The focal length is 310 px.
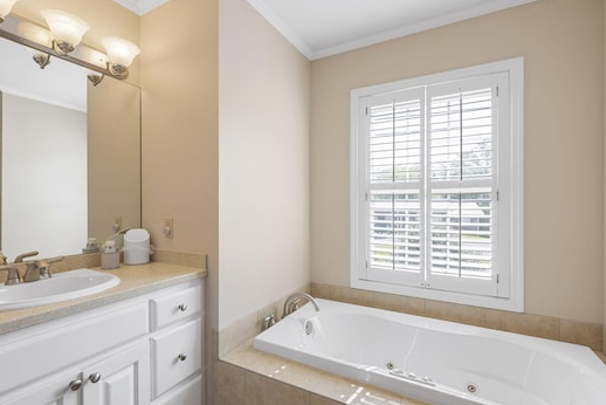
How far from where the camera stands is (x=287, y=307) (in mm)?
2149

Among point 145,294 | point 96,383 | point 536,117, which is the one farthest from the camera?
point 536,117

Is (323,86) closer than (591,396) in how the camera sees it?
No

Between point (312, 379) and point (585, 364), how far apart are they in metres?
1.38

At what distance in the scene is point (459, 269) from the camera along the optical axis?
7.03ft

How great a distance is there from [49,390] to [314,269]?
1901mm

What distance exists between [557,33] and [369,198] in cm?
145

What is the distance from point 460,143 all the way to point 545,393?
150 cm

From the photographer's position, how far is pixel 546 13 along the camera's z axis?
1.97 m

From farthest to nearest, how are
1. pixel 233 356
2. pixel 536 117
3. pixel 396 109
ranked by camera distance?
pixel 396 109 > pixel 536 117 > pixel 233 356

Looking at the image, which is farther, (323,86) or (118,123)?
(323,86)

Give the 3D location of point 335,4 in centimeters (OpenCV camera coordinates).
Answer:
(20, -126, 204)

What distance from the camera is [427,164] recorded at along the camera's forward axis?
2222 millimetres

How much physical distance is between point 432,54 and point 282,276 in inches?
73.7

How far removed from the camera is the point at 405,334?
2084mm

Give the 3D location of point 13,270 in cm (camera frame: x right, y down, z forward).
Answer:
(-131, 31, 131)

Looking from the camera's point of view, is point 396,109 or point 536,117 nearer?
point 536,117

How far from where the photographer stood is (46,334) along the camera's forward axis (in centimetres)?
102

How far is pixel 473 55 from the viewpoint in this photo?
2.13 m

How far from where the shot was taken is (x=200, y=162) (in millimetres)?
1704

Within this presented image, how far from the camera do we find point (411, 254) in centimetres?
228

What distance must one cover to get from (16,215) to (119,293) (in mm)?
715

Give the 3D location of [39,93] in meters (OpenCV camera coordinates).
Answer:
(-1.37, -0.56, 1.54)
